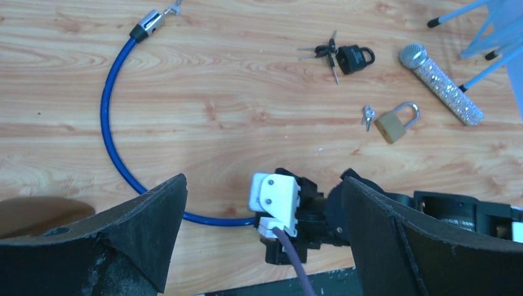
Operator: If someone accidentally deleted half the image and the brass padlock located at (391, 127) vanished, which half went, left or right?
Robot: Right
Operator: Which side of the image, right or left, is nearer to the silver key located at (369, 113)?
Robot: Right
Operator: To keep a napkin apart from the brass padlock located at (391, 127), which side of the photo, right or left, should it be placed on?
Robot: Left
Operator: Pushing the silver key located at (369, 113) rightward: does that bring it nearer the image centre?
Robot: No
Operator: If detections are sorted by top-left-origin y in ascending order, which comes first, the black padlock located at (353, 61) or the brass padlock located at (391, 127)?
Robot: The black padlock
